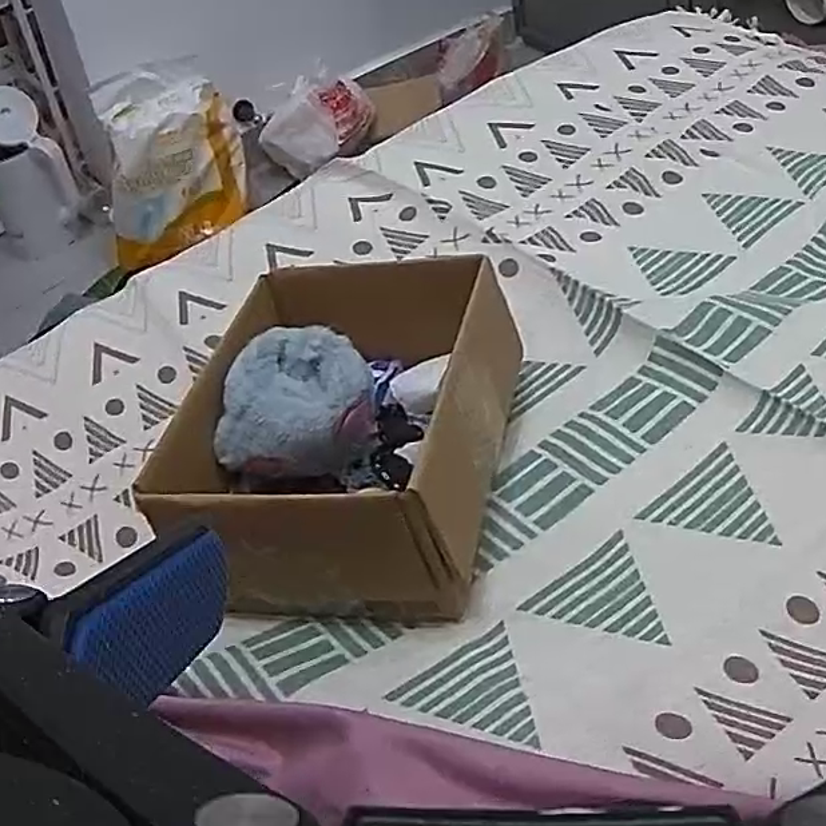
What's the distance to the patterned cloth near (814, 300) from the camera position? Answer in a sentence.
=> From the viewpoint of this photo, the patterned cloth near (814, 300) is 63 cm away.
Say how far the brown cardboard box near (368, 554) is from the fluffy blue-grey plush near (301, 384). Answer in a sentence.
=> The segment joining the brown cardboard box near (368, 554) and the fluffy blue-grey plush near (301, 384) has a length of 13 cm.
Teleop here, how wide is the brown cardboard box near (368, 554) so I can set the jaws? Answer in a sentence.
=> The estimated width of the brown cardboard box near (368, 554) is 17 cm.
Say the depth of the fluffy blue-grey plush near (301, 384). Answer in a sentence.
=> Seen from the camera, the fluffy blue-grey plush near (301, 384) lies at a depth of 53 cm.
